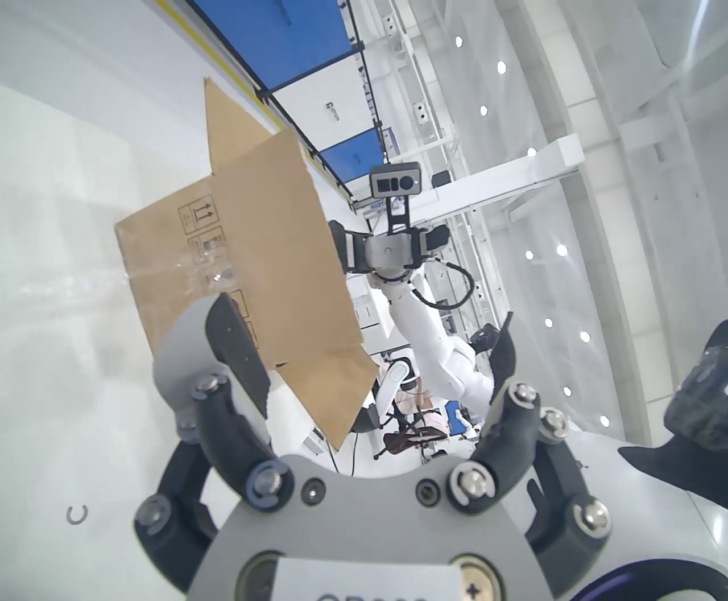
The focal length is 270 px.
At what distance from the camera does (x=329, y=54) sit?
2.548 metres

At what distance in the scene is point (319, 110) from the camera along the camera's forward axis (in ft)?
10.683

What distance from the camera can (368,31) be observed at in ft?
15.389

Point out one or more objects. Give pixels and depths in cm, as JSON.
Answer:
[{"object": "white label", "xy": [364, 578], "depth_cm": 4.3}, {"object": "box", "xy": [251, 238], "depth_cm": 29.8}]

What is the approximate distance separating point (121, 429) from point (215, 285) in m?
0.183

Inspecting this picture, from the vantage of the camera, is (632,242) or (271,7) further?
(632,242)

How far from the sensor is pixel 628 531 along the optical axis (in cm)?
28.6

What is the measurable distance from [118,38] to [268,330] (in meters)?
1.920

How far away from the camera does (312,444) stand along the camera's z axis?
5.614 ft

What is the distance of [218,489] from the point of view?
365mm

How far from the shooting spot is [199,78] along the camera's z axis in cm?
179.0

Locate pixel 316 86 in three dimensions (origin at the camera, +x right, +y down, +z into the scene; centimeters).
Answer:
(-60.3, -234.5, 288.4)

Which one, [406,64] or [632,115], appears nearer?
[632,115]

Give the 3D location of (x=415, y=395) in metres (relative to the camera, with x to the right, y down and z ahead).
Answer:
(0.438, 0.933, 2.668)

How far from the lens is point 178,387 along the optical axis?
76 mm

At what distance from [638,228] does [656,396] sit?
117.43 inches

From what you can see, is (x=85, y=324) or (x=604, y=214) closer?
(x=85, y=324)

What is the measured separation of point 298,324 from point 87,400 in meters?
0.223
